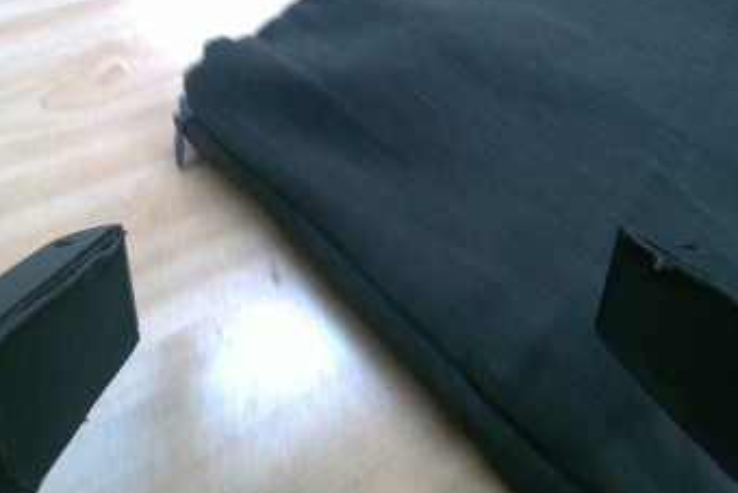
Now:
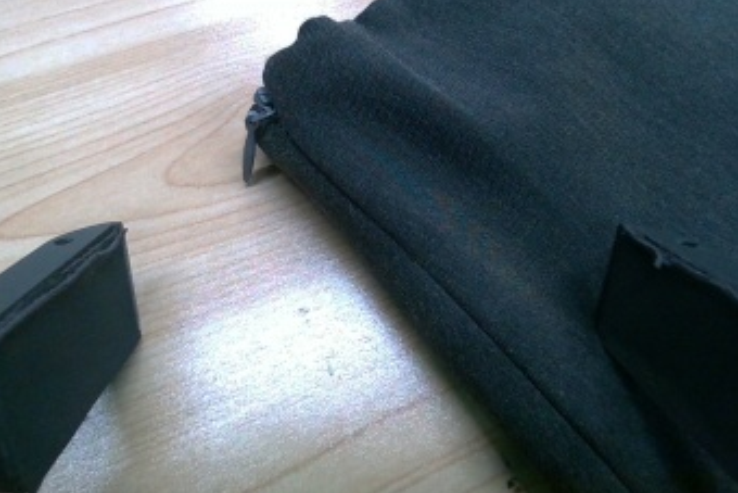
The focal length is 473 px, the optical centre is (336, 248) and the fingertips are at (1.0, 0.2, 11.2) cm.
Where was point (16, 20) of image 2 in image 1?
out of view
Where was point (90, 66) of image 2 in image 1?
out of view
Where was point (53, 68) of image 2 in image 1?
out of view
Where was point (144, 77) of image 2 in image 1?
[28, 37]
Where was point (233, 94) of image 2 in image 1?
[99, 47]
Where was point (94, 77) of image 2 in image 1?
out of view
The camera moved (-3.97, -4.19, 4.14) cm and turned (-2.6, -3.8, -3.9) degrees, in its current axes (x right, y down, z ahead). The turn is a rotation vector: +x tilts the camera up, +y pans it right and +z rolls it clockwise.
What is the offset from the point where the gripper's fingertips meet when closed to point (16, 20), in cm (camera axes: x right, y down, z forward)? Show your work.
Match in image 1: out of view, so can't triangulate
Depth by eye ≈ 12.8 cm
Right of the camera = (x − centre x) × depth ÷ focal length = (16 − 336) × 12.8 ÷ 473 = -8.7 cm
Down from the camera = (y − centre y) × depth ÷ focal length = (20 − 248) × 12.8 ÷ 473 = -6.2 cm
From the fingertips = (right, down, depth) − fingertips = (-8.7, -6.2, 12.8) − (1.0, 0.2, 11.2) = (-9.7, -6.4, 1.6) cm
Would closing now pinch that exact spot? no
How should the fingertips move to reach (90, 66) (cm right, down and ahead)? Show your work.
Match in image 1: out of view, so can't triangulate
Depth by eye ≈ 12.3 cm
Right of the camera = (x − centre x) × depth ÷ focal length = (90 − 336) × 12.3 ÷ 473 = -6.4 cm
Down from the camera = (y − centre y) × depth ÷ focal length = (66 − 248) × 12.3 ÷ 473 = -4.7 cm
From the fingertips = (right, down, depth) − fingertips = (-6.4, -4.7, 12.3) − (1.0, 0.2, 11.2) = (-7.4, -4.9, 1.1) cm
Would closing now pinch that exact spot? no
